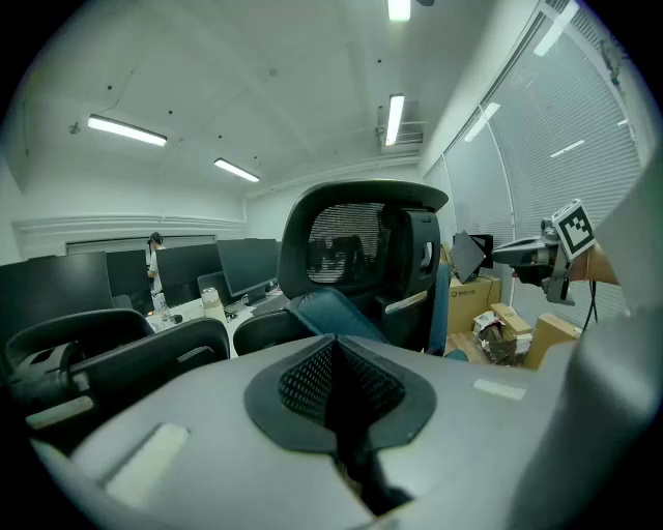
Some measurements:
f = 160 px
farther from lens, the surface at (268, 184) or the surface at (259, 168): the surface at (268, 184)
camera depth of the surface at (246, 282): 0.83 m
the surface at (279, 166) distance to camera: 3.45 m
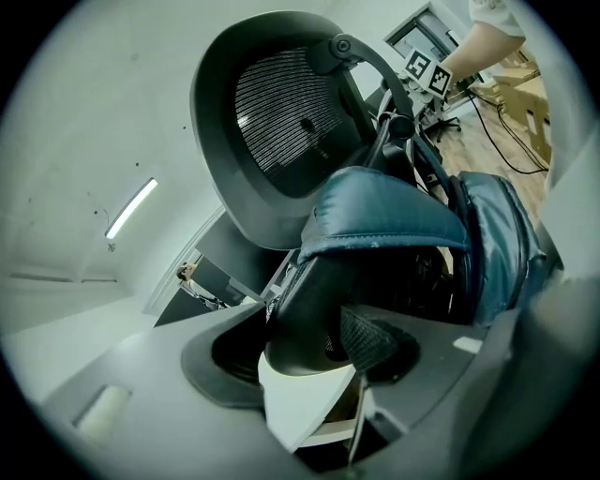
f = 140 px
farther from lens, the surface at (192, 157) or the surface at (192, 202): the surface at (192, 202)
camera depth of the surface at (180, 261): 2.58 m
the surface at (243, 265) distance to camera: 0.47 m
